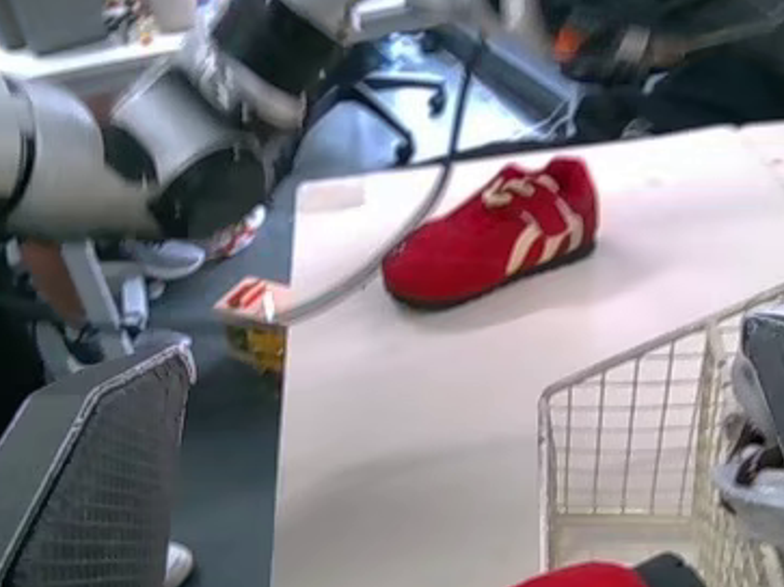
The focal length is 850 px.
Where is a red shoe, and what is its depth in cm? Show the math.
Position in the image: (530, 223)
Opposite edges: (383, 272), (594, 194)
Size in the image = sqrt((594 - 383)^2 + (272 - 194)^2) = 225 px
Actual size: about 15.2 cm
Depth = focal length * actual size / size in the image = 850 * 15.2 / 225 = 57.4 cm
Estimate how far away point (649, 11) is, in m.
0.30
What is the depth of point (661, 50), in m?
0.30
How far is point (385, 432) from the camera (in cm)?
49.0
